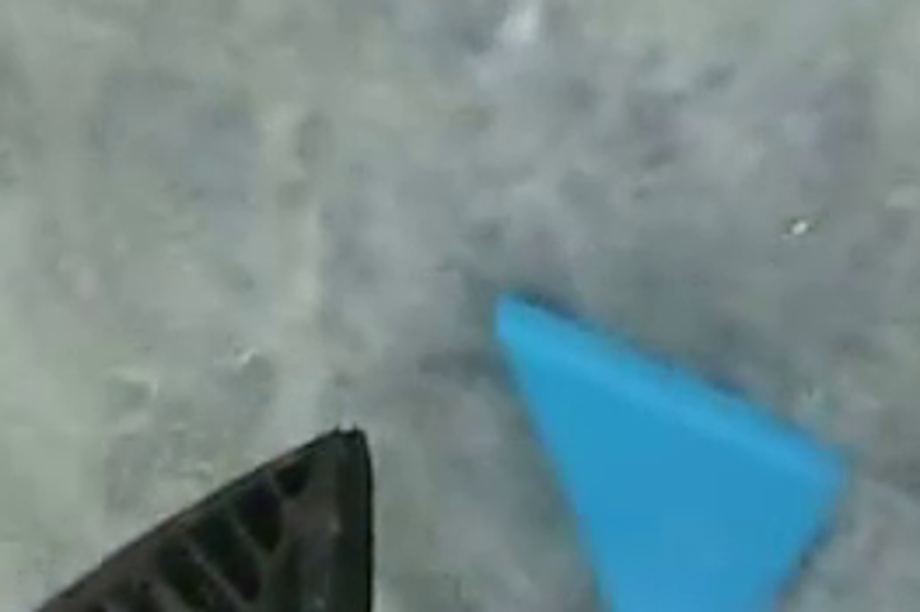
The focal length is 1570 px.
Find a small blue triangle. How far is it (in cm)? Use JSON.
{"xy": [676, 508], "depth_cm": 14.2}
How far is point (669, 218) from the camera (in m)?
0.145
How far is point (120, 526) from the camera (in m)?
0.145
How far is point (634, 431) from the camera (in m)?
0.140
